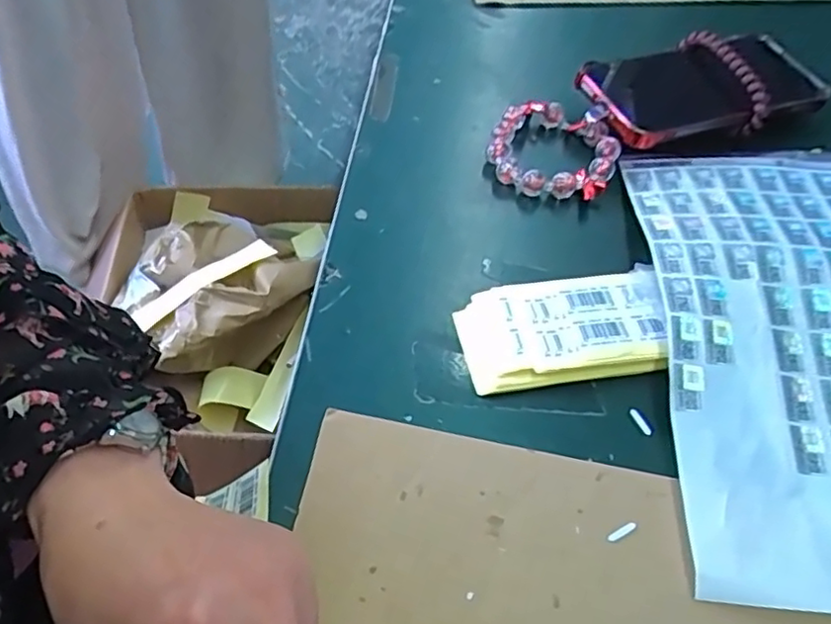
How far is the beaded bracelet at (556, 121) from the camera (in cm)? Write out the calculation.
Endpoints: (485, 151), (622, 151)
Physical span ≈ 9.0 cm
Span in the image = 622 - 485 = 137 px
Focal length ≈ 630 px
Distance = focal length * physical span / span in the image = 630 * 9.0 / 137 = 41.4 cm
